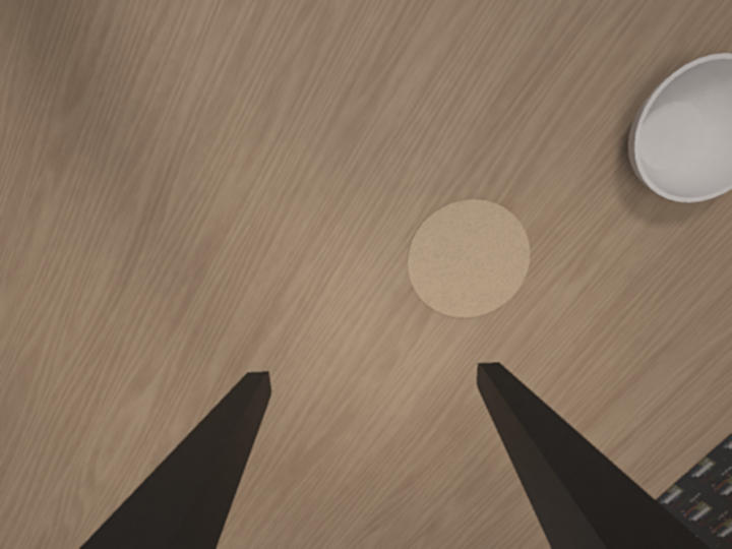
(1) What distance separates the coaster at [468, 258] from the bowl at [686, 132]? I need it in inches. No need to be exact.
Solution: About 7 in
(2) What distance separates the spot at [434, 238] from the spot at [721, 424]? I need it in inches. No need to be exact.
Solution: About 14 in
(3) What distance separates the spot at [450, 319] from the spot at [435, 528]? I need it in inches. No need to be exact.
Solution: About 10 in
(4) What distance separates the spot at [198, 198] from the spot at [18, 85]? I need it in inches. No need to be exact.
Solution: About 6 in
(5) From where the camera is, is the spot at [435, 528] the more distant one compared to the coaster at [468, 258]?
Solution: Yes
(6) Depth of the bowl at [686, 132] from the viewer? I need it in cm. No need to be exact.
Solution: About 26 cm
